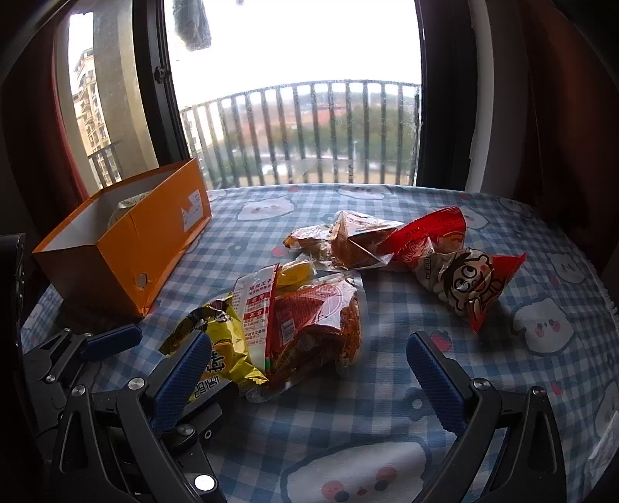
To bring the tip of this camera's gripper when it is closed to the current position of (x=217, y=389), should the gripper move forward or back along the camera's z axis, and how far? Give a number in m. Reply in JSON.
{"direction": "back", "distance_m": 0.023}

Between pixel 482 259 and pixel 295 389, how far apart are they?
0.21 metres

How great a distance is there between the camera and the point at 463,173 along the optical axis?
0.48 m

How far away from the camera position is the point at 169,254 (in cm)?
29.1

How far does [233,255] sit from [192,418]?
0.25 meters

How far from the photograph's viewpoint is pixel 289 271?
0.829 ft

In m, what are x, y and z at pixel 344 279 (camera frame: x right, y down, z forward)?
(0.034, 0.014, 0.227)

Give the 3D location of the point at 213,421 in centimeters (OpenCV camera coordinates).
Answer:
(-4.3, 7.1, 8.6)

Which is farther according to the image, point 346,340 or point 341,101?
point 341,101

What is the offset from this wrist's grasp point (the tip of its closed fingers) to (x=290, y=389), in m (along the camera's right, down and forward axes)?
(-0.015, 0.063, 0.044)

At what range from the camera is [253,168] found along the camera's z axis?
2.243 ft

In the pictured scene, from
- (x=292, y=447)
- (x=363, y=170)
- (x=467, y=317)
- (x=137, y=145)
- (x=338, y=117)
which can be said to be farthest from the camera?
(x=137, y=145)

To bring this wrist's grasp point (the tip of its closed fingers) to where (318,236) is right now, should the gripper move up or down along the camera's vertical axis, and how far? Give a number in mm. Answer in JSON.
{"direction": "up", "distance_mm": 72}

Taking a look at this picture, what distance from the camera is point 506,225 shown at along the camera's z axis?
0.31 metres

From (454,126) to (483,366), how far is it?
0.53m

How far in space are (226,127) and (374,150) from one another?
437 millimetres

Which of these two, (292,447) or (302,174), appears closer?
(292,447)

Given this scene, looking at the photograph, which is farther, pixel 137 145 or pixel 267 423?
pixel 137 145

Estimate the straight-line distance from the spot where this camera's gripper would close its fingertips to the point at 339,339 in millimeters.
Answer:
52

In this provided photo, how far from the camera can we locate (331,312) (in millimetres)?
184

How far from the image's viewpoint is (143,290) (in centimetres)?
23.7

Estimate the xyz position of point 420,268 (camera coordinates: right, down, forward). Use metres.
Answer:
(0.117, 0.003, 0.230)

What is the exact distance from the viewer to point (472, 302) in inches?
7.14

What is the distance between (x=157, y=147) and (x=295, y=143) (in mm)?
443

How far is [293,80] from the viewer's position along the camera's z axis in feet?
1.59

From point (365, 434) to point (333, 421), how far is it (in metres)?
0.03

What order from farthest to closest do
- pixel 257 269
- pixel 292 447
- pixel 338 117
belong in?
pixel 338 117 > pixel 257 269 > pixel 292 447
